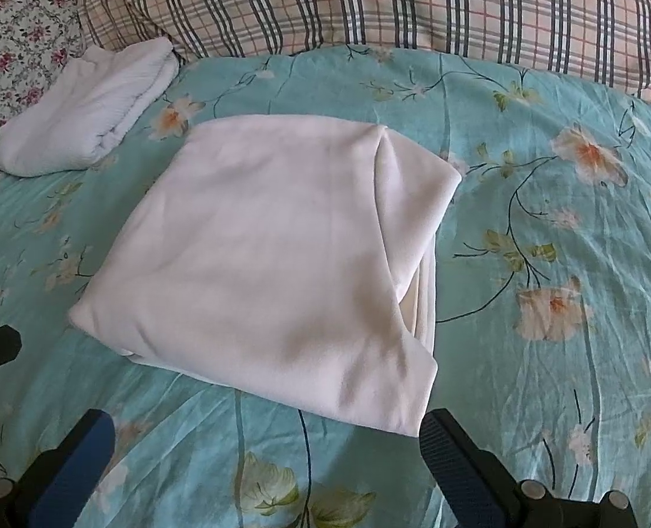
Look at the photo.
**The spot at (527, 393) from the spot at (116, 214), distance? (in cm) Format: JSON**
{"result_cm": 43.7}

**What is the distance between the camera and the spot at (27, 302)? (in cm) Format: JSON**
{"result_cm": 29.3}

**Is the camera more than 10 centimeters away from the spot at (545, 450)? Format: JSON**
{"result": true}

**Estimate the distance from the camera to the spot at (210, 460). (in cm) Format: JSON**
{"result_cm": 18.3}

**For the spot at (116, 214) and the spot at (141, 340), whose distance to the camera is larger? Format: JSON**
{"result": "spot at (116, 214)"}

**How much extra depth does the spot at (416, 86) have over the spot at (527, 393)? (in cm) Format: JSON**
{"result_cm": 26.9}

